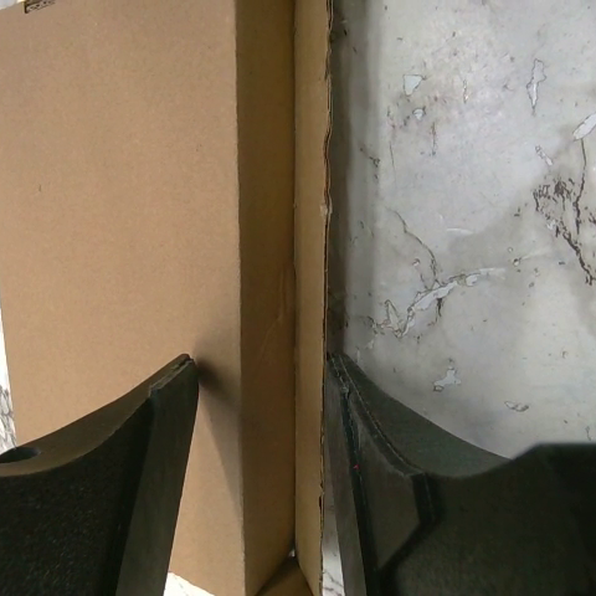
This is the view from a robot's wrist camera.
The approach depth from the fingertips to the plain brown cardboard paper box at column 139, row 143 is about 4.9 cm.
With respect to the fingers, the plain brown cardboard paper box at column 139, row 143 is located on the left.
